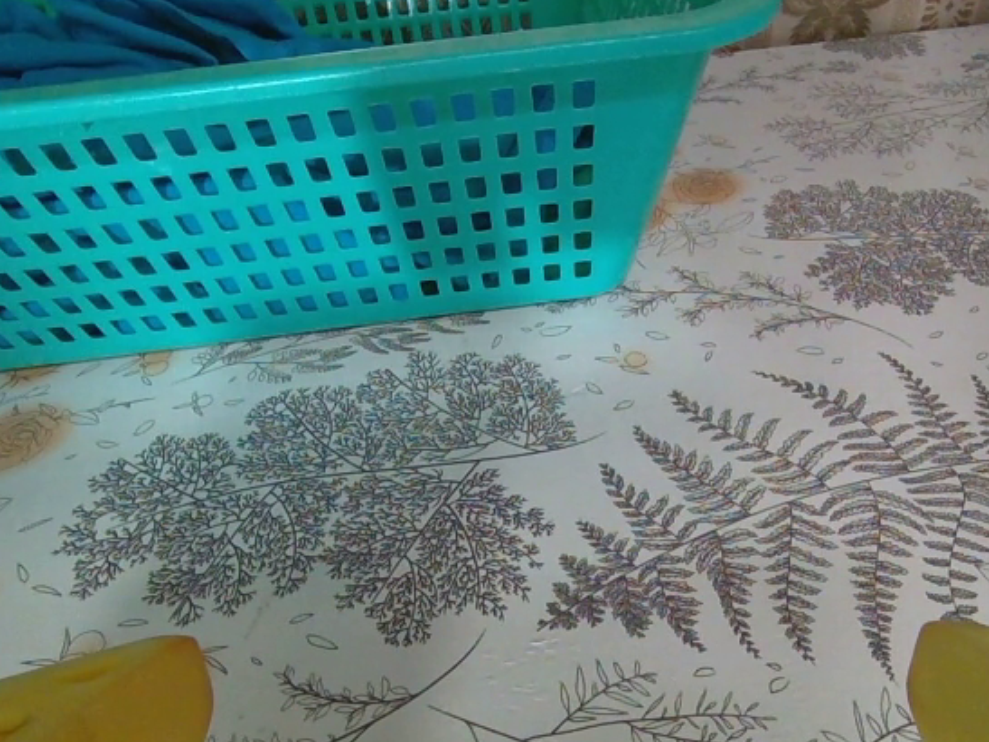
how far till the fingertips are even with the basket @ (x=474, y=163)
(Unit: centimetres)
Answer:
13.6 centimetres
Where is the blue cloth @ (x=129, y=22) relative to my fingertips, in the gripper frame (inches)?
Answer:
left by 6.4 inches, up by 3.5 inches, forward by 9.3 inches
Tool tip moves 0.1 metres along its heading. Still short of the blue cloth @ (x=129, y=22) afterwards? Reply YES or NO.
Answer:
YES
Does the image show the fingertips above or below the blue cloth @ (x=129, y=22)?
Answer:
below
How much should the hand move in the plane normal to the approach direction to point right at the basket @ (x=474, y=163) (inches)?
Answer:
left by 0.8 inches, up by 1.9 inches
